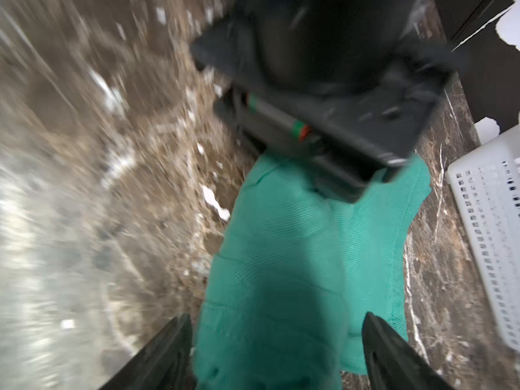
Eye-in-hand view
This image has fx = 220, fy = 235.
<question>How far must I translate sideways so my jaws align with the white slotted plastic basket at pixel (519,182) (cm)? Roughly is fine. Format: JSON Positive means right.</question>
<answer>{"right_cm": 28}</answer>
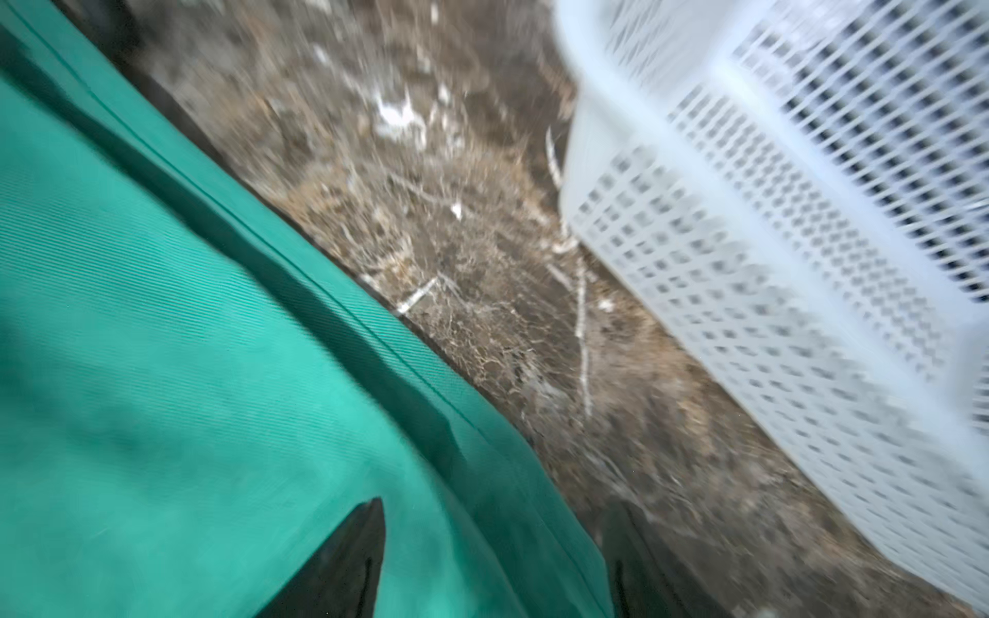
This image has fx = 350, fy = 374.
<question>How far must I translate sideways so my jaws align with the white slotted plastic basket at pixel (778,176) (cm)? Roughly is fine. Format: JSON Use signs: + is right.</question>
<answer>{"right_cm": 21}</answer>
